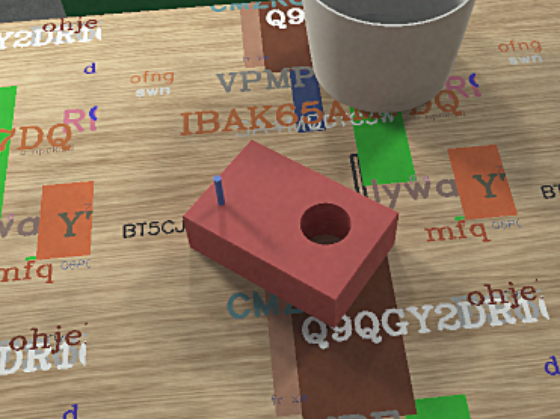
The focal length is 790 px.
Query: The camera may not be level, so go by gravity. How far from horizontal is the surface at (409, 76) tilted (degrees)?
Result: about 83 deg
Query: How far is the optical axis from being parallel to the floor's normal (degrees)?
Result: about 36 deg
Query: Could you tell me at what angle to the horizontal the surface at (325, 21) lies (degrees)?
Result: about 85 deg
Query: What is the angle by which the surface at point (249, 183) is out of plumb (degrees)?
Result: about 90 deg
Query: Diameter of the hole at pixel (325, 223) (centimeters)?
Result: about 3.2 cm
